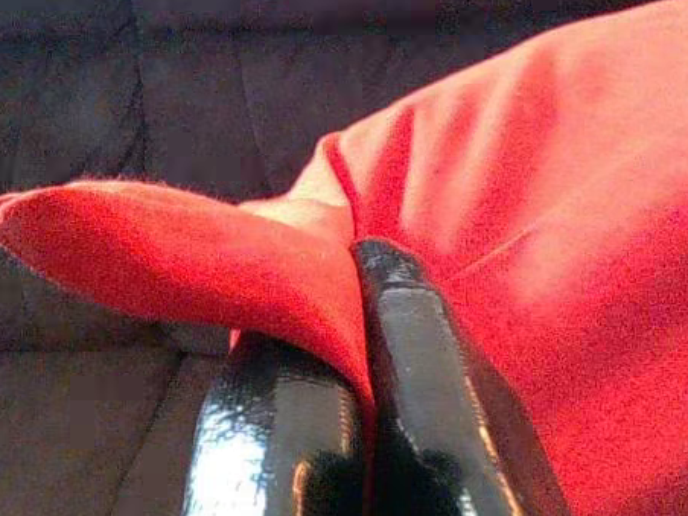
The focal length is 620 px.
Checking the point at column 579, row 104 against the point at column 244, row 160, the one with less depth is the point at column 579, row 104.
From the point at column 378, row 282 to the point at column 194, row 172 it is forty-six centimetres.
In this image, the depth of the point at column 378, row 282 is roughly seven centimetres.
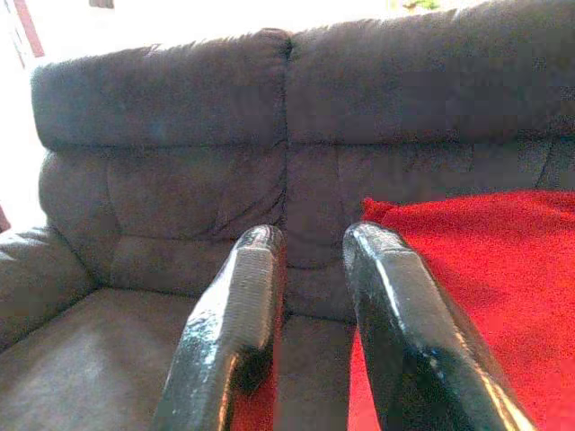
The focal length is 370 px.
Checking the point at column 530, row 357 against the point at column 505, row 211, the one with less depth is the point at column 530, row 357.
From the point at column 505, row 211 to the point at column 344, row 109 it is twenty-seven centimetres.
In this image, the depth of the point at column 302, row 244 is roughly sixty-two centimetres.
